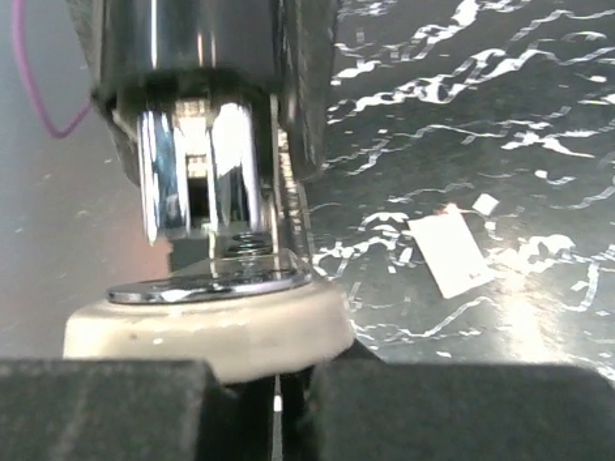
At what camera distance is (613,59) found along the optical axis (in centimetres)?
41.7

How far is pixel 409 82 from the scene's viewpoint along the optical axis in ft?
1.486

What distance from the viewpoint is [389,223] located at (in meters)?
0.440

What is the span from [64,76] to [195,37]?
55.9 cm

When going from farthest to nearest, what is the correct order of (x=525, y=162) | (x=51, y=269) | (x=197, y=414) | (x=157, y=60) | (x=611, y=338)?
(x=51, y=269) > (x=525, y=162) > (x=611, y=338) > (x=157, y=60) > (x=197, y=414)

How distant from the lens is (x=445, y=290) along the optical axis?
1.359ft

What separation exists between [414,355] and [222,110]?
37.6cm

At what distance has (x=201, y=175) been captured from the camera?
77 mm

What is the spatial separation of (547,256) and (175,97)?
1.294 feet

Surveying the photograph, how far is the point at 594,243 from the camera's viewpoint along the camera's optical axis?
1.317 ft

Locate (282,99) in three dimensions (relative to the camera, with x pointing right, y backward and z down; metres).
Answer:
(-0.004, -0.084, -0.022)

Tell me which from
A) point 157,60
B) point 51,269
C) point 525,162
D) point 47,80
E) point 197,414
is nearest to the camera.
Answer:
point 197,414

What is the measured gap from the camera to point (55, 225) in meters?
0.522

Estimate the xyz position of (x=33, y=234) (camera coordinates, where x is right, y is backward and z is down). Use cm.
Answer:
(-29.0, -52.8, 0.4)

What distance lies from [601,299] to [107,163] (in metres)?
0.460

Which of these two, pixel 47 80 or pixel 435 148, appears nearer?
pixel 435 148

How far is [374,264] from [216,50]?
1.238 feet

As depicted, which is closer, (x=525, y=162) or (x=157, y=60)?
(x=157, y=60)

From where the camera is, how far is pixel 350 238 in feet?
1.464

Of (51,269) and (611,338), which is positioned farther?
(51,269)

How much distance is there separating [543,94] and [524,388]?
449mm

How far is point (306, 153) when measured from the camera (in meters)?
0.098

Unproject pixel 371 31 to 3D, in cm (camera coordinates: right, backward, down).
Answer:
(5.9, -46.8, -18.4)
